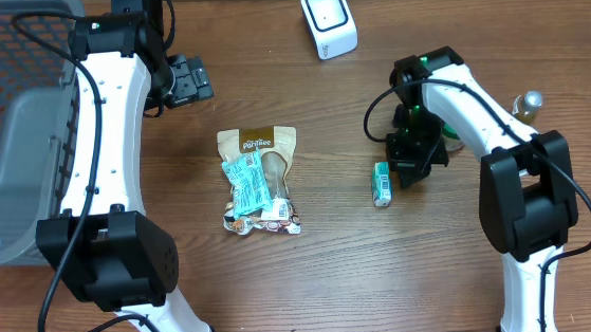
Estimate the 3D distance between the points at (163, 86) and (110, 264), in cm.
26.4
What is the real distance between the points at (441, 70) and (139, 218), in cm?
42.5
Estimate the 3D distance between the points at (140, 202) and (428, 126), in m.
0.438
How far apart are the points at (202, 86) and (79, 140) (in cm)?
27.6
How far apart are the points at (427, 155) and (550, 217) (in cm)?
27.8
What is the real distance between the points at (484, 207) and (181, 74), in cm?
46.0
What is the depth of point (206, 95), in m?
0.723
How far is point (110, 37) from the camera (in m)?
0.511
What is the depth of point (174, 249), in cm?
52.9
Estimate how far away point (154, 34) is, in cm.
55.5
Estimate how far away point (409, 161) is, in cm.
79.0
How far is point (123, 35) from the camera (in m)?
0.512
